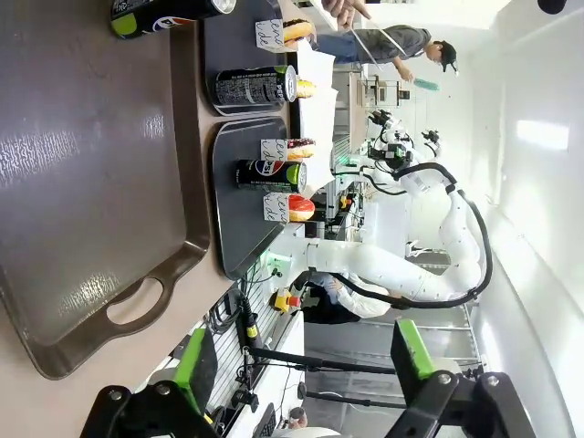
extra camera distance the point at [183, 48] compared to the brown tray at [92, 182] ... 81 millimetres.
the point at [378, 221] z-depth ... 2736 millimetres.
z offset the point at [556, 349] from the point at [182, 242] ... 1627 millimetres.
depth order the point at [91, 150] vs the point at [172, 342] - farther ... The point at [172, 342].
